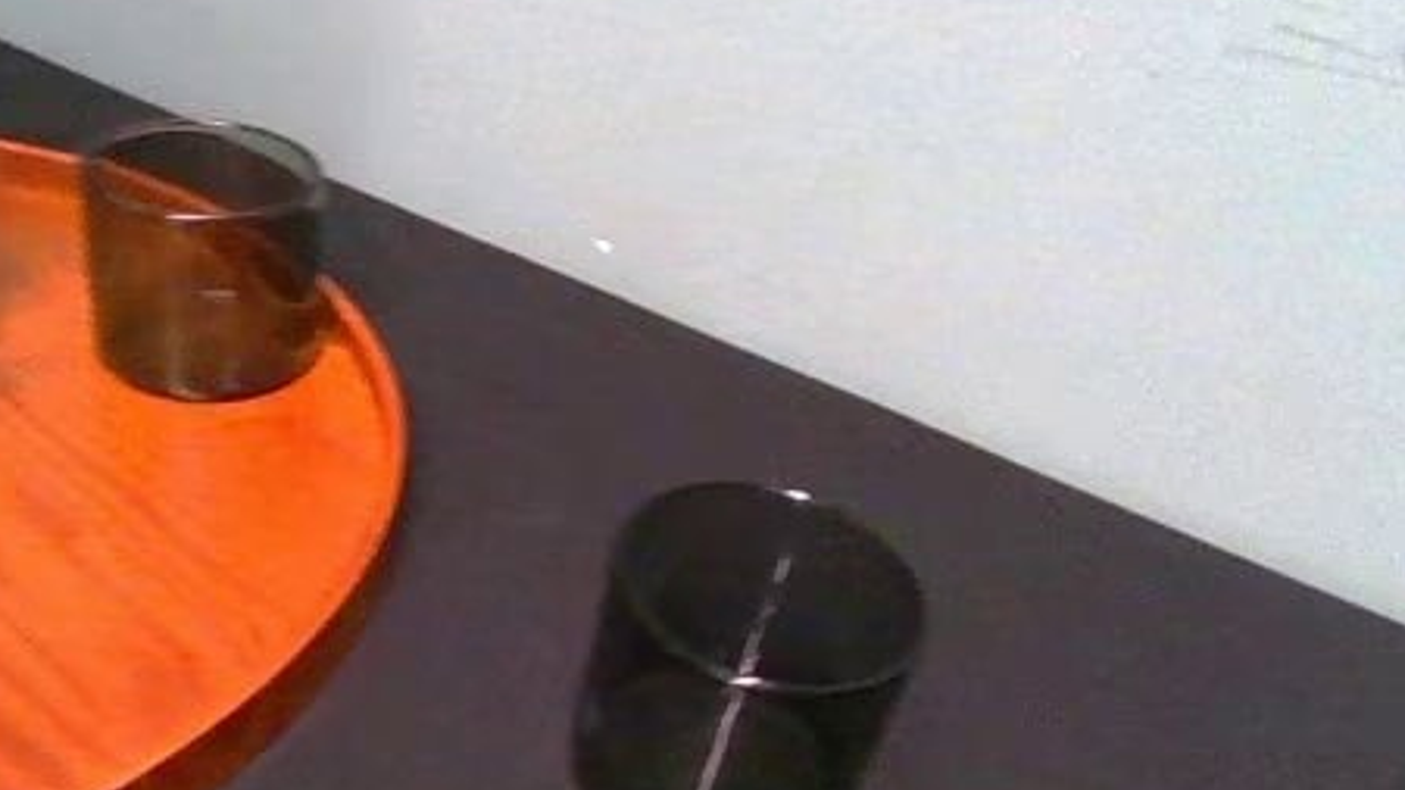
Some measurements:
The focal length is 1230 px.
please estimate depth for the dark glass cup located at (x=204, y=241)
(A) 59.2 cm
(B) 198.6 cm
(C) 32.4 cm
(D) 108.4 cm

(C) 32.4 cm

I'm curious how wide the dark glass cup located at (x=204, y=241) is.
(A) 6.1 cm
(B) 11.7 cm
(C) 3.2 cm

(A) 6.1 cm

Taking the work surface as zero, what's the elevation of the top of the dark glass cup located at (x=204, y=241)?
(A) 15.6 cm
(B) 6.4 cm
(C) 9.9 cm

(B) 6.4 cm

